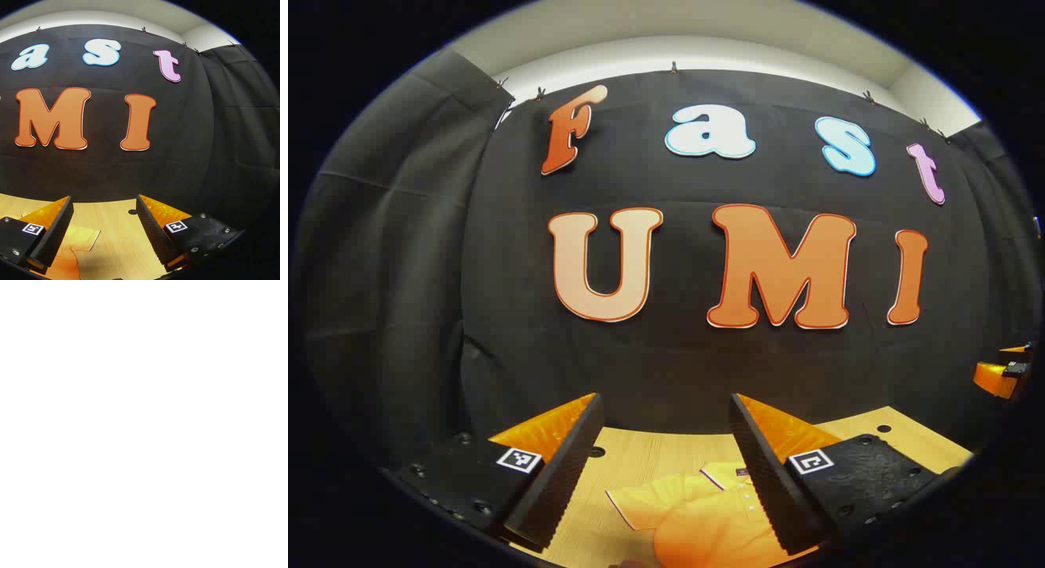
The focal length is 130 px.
Estimate the depth separation of point (124, 135) relative to point (77, 94). In mm, please.
Point (124, 135) is farther by 127 millimeters.
Give the 3D distance separating point (189, 79) and the wooden table seen at (116, 233). In mm, please.
The distance is about 1065 millimeters.
Point (14, 140) or point (189, 79), which one's closer?
Point (14, 140) is closer to the camera.
I'm checking: the wooden table seen at (116, 233) further than 700 millimeters from the camera? Answer yes or no.
no
From the camera, how far is point (6, 145)? In mm, please.
The depth is 337 millimeters.
Depth reading at point (60, 51)? In mm, please.
It's roughly 382 millimeters from the lens.
